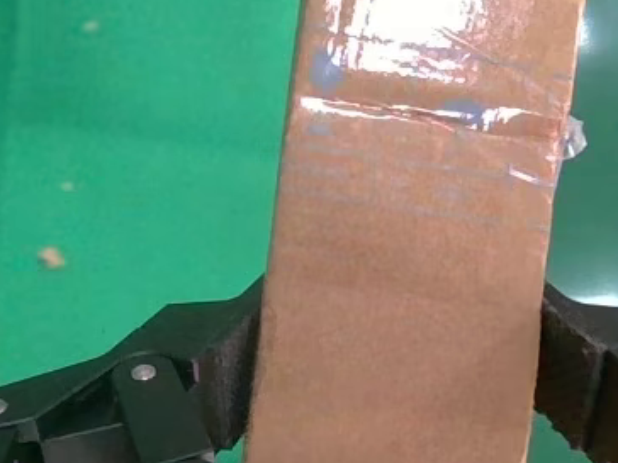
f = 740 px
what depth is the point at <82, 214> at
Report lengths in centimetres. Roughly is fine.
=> 54 centimetres.
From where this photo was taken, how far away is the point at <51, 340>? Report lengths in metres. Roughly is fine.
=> 0.51 metres.
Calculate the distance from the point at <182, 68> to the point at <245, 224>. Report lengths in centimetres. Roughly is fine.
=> 13 centimetres.
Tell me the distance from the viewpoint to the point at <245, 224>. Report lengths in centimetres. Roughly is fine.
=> 58 centimetres.
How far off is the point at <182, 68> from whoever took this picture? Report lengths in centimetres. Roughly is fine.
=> 59 centimetres.
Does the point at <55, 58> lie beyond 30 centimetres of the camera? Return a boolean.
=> True
